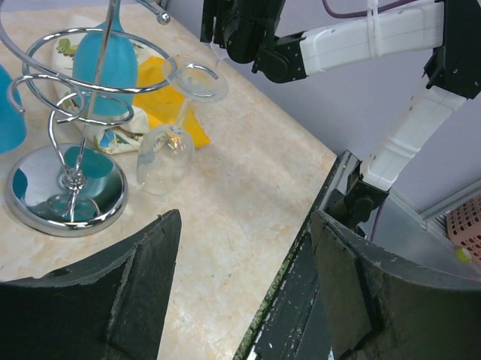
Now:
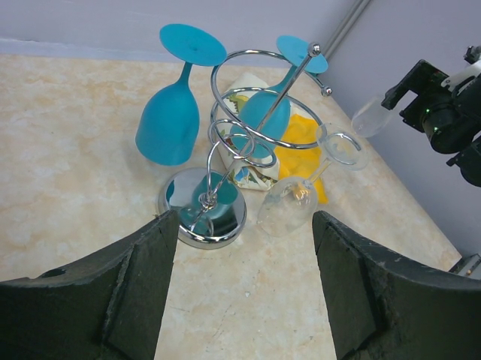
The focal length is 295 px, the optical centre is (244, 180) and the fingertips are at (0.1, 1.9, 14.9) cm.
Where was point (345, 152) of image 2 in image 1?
[202, 84]
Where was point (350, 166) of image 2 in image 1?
[211, 98]
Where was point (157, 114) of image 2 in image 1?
out of view
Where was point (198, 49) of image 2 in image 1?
out of view
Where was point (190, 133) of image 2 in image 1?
[5, 109]
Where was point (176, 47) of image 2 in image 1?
out of view
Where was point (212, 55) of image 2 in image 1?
out of view
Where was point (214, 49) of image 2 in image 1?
out of view
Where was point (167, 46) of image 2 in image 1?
out of view
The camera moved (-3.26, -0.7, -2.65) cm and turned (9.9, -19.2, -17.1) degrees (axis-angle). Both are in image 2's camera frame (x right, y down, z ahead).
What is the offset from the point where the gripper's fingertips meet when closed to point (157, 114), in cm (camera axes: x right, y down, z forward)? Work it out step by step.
In image 1: out of view, so can't triangulate
Depth ≈ 36.5 cm
Right of the camera = (x - centre x) × depth / focal length = (157 - 244) × 36.5 / 295 = -10.8 cm
Down from the camera = (y - centre y) × depth / focal length = (114 - 180) × 36.5 / 295 = -8.2 cm
Offset = (right, down, depth) - fingertips = (-10.8, -8.2, 36.5) - (0.1, 1.9, 14.9) = (-10.9, -10.1, 21.6) cm
Between the fingers? no
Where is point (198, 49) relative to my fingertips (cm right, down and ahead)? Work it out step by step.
In image 1: out of view, so can't triangulate
Depth ≈ 31.5 cm
Right of the camera = (x - centre x) × depth / focal length = (198 - 244) × 31.5 / 295 = -4.9 cm
Down from the camera = (y - centre y) × depth / focal length = (49 - 180) × 31.5 / 295 = -14.0 cm
Offset = (right, down, depth) - fingertips = (-4.9, -14.0, 31.5) - (0.1, 1.9, 14.9) = (-5.0, -15.9, 16.6) cm
Between the fingers? no
